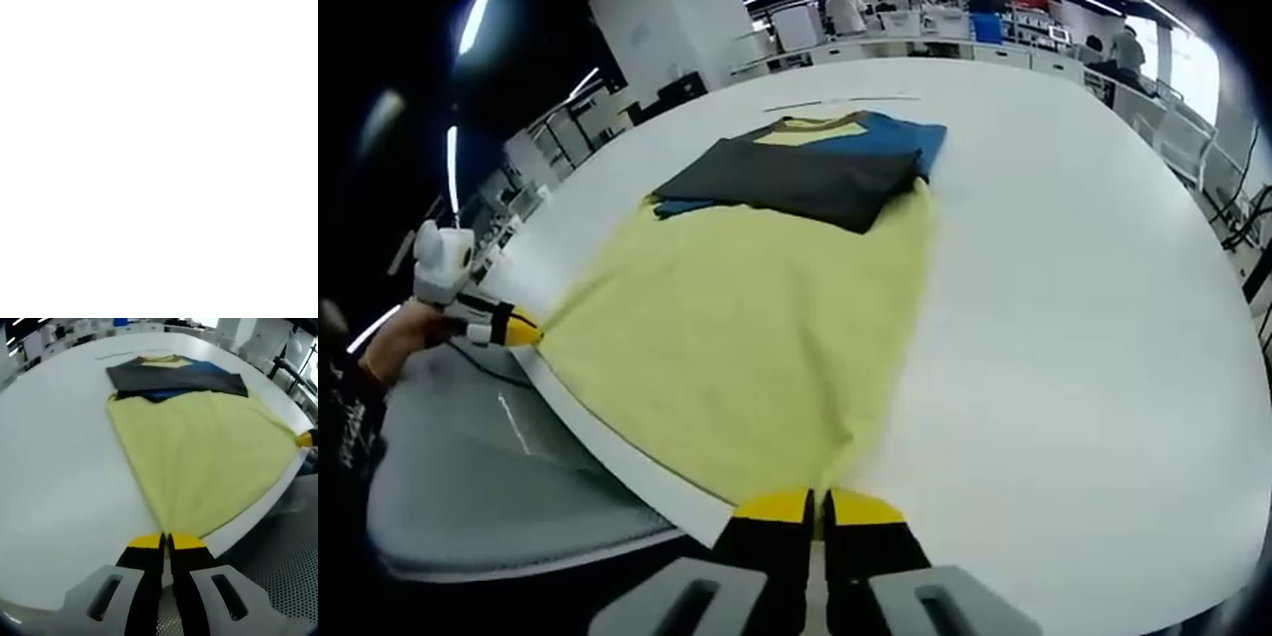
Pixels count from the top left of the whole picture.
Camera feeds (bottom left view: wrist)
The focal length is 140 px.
In this image, which is closer: the spot at (84, 368) or the yellow garment located at (202, 461)? Tell me briefly.
The nearer one is the yellow garment located at (202, 461).
In this image, which is closer: the spot at (242, 520) or the spot at (180, 410)? Tell me briefly.
The nearer one is the spot at (242, 520).
In this image, which is closer: the spot at (204, 373) or the spot at (54, 482)? Tell me briefly.
The nearer one is the spot at (54, 482).
In this image, which is closer: the spot at (168, 541) or the spot at (65, 451)? Tell me briefly.
The nearer one is the spot at (168, 541).
